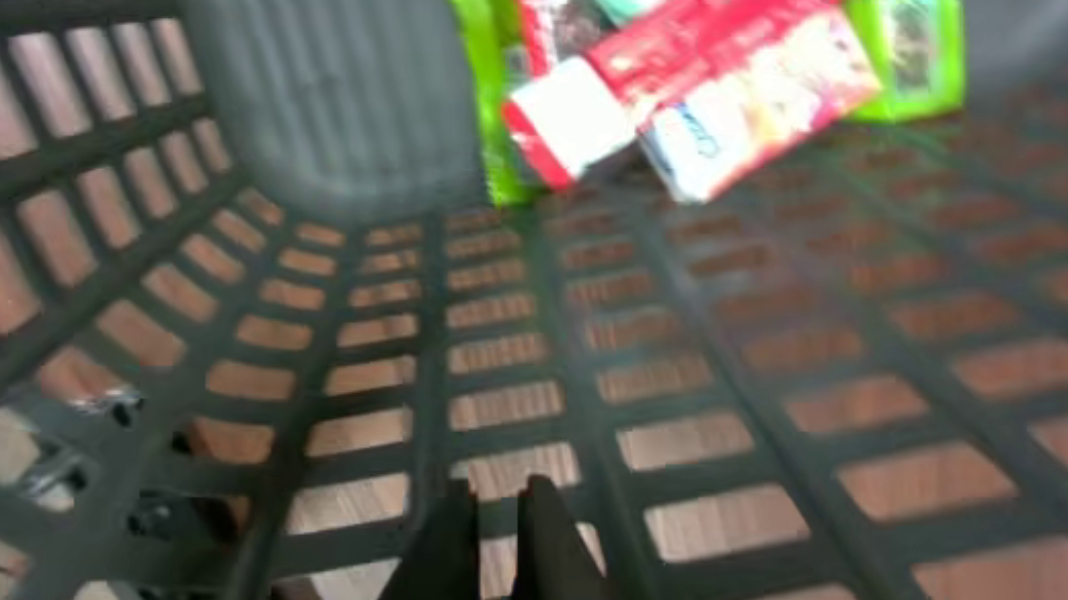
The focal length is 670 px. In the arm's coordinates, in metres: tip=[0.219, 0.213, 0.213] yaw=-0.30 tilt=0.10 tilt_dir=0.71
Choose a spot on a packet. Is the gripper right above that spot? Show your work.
Packet: at (668, 66)
Going straight down, the gripper lands at: (478, 201)
Gap right in the image ≈ 0.057 m
Gap up in the image ≈ 0.052 m
Image right, in the arm's axes = (cos(yaw), sin(yaw)) = (cos(-0.30), sin(-0.30)) = (0.955, -0.296)
Image up, in the arm's axes = (-sin(yaw), cos(yaw)) = (0.296, 0.955)
Move = gap right × image right + gap up × image up = 0.057 × (0.955, -0.296) + 0.052 × (0.296, 0.955) = (0.070, 0.033) m
Goal = tip + move = (0.219, 0.213) + (0.070, 0.033) = (0.289, 0.246) m
Length of the move = √(0.070² + 0.033²) = 0.077 m
Lined up (within 0.02 m)? 0.077 ≥ 0.02, so no
